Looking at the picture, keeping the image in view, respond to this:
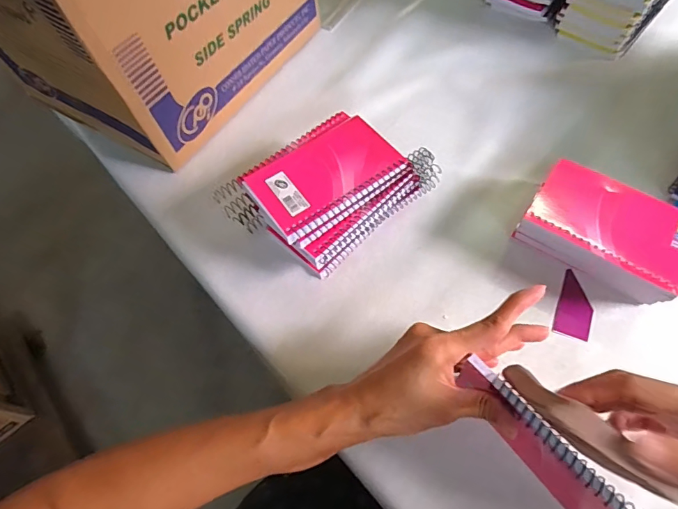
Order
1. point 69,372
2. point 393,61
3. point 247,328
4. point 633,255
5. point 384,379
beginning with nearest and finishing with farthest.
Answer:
point 384,379 < point 633,255 < point 247,328 < point 393,61 < point 69,372

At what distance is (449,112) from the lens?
1.730 feet

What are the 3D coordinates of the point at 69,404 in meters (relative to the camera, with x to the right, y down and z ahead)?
(-0.910, 0.505, 1.476)

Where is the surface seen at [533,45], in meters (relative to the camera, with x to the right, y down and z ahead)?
(0.263, -0.282, 0.570)

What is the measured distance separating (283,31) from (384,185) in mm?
295

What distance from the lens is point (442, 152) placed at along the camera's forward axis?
0.497 m

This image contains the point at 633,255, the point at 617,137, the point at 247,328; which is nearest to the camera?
the point at 633,255

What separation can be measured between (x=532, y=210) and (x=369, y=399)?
22.6cm

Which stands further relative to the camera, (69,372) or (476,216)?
(69,372)

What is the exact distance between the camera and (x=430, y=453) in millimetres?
343

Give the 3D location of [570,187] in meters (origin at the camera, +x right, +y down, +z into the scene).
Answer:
(0.213, -0.062, 0.388)

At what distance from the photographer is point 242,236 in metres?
0.463

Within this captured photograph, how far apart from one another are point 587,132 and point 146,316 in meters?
1.534

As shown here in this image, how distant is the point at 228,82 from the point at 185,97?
6.6 cm

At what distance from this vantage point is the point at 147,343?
5.129ft

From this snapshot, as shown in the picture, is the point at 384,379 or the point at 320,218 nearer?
the point at 384,379

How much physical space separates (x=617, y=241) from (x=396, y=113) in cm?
28.9

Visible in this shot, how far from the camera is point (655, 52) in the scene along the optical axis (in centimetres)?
52.8

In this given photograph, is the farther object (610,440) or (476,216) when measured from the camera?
(476,216)

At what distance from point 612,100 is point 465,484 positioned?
0.461 metres

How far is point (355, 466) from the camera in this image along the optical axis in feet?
1.153

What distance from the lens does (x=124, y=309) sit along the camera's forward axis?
161.8 centimetres

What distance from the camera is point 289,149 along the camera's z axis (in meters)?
0.428
